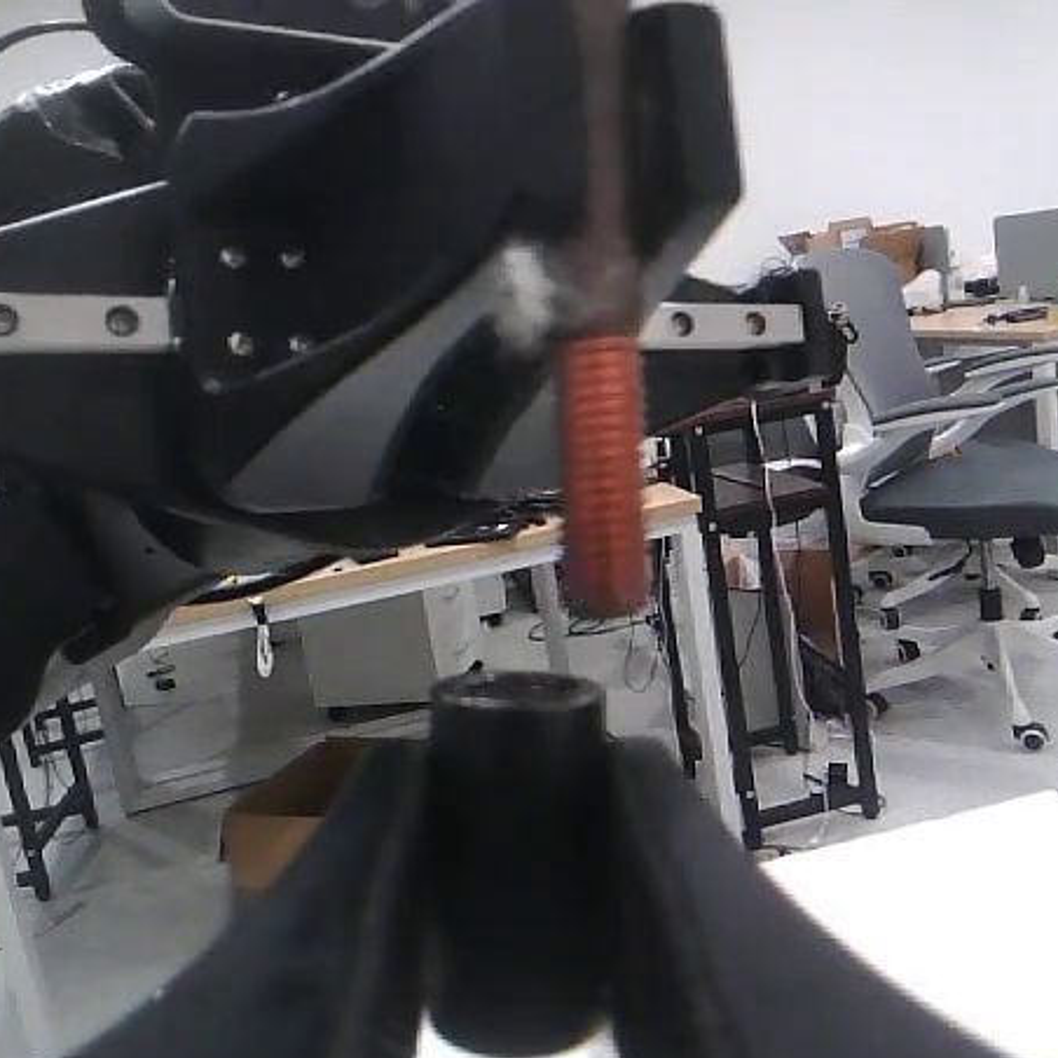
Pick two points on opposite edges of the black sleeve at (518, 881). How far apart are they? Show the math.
Real size: about 3.4 cm
Opposite edges: (518, 672), (518, 1056)
Size in pixels = 1056 - 672 = 384 px
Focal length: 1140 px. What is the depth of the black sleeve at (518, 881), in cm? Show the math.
Depth = focal length * real size / size in pixels = 1140 * 3.4 / 384 = 10.1 cm
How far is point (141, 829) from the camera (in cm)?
268.1
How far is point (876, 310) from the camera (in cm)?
261.4
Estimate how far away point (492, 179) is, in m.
0.109
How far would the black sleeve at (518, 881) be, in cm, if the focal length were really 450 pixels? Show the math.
Depth = focal length * real size / size in pixels = 450 * 3.4 / 384 = 4.0 cm
